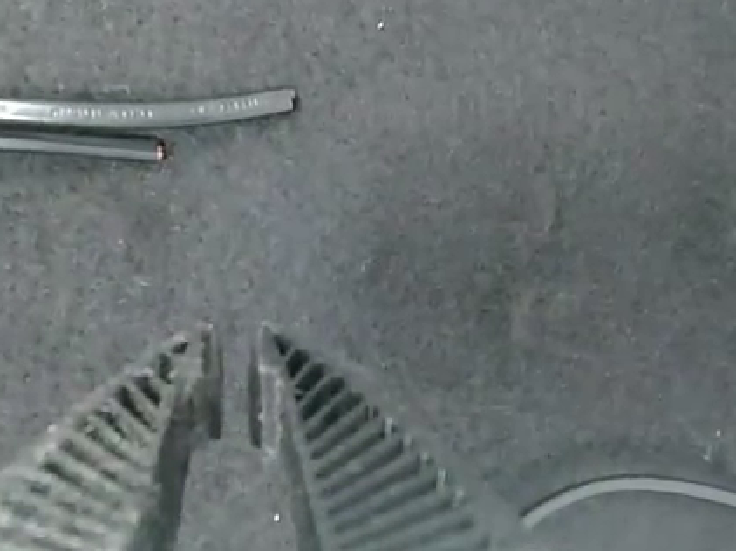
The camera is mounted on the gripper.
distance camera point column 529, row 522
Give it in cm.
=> 16.6
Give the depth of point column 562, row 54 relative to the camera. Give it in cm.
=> 16.0
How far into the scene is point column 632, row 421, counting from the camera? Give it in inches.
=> 6.5
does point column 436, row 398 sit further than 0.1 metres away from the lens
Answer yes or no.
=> yes
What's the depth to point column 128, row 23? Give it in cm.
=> 15.7
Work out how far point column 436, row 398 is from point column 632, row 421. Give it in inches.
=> 1.6
